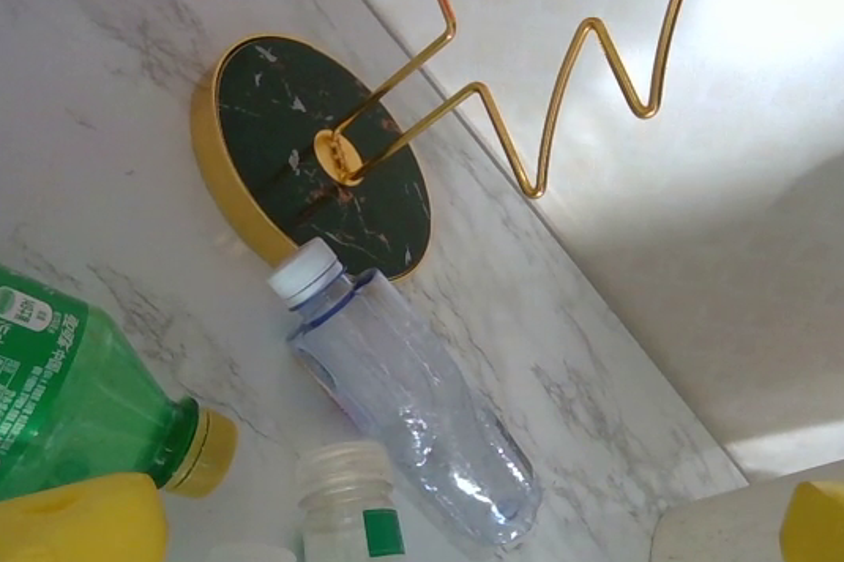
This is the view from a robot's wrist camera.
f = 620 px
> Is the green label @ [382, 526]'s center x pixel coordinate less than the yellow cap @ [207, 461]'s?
no
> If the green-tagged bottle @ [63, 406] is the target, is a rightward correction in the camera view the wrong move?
yes
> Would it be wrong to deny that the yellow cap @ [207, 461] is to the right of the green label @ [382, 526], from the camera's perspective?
no
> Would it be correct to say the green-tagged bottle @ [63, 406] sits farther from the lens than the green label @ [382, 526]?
no
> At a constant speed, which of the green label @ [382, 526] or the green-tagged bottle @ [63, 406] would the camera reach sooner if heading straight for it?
the green-tagged bottle
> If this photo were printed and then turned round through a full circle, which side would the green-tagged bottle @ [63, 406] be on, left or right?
left
